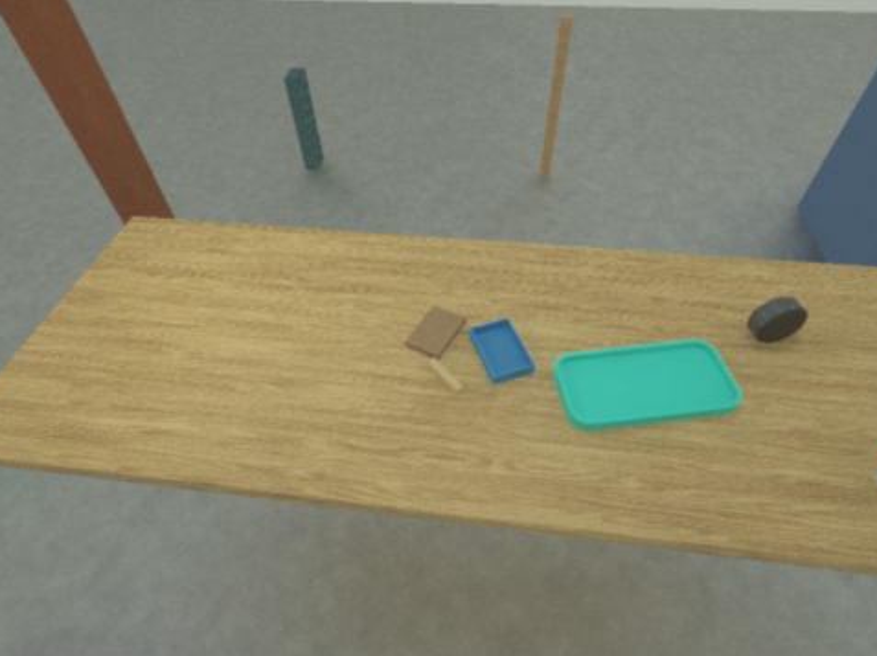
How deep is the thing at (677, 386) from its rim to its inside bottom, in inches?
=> approx. 0.5 inches
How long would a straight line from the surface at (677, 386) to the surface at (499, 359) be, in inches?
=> approx. 11.2 inches
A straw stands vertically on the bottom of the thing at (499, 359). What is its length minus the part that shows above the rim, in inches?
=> approx. 0.8 inches
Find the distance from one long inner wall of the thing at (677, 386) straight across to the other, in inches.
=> approx. 4.7 inches
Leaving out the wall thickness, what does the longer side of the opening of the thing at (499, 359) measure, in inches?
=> approx. 4.1 inches
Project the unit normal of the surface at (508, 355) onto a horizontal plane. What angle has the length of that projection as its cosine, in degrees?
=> approx. 89°
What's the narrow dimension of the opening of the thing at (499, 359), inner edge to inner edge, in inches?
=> approx. 2.7 inches
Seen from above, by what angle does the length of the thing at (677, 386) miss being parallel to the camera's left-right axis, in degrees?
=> approx. 7°
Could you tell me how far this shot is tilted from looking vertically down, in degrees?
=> approx. 40°
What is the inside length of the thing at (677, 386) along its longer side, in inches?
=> approx. 10.1 inches
